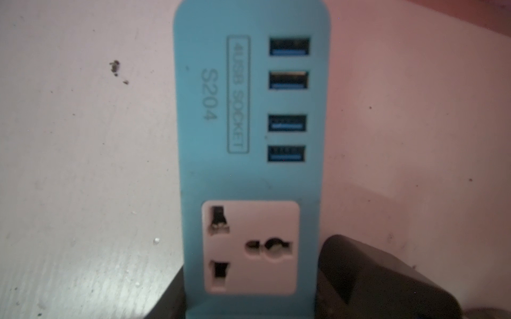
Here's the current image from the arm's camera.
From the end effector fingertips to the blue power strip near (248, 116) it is 2.9 inches.
